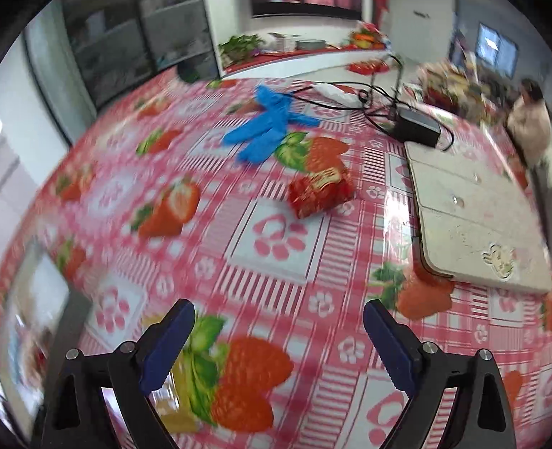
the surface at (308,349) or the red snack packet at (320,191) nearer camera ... the surface at (308,349)
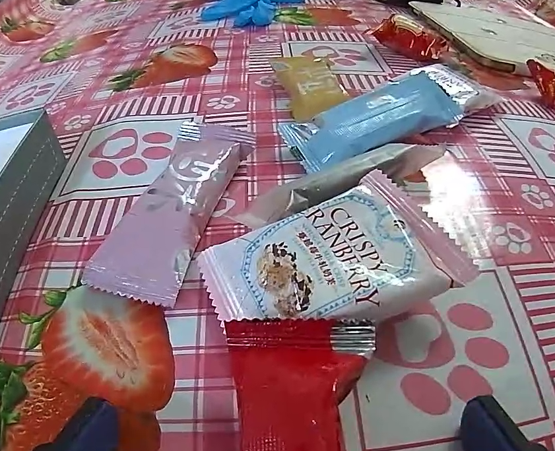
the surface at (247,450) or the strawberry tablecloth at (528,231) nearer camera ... the surface at (247,450)
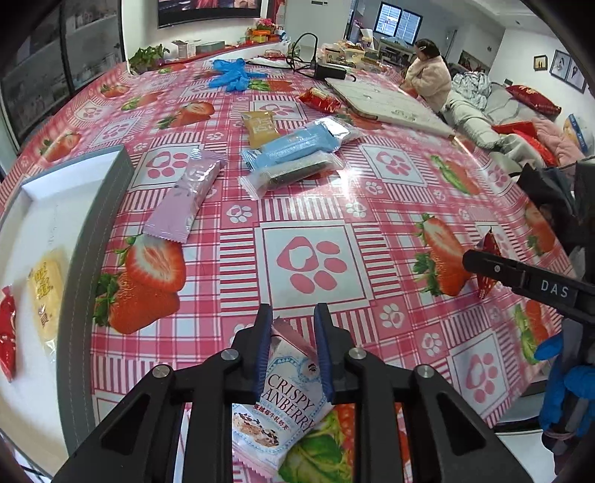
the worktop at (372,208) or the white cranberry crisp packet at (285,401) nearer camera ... the white cranberry crisp packet
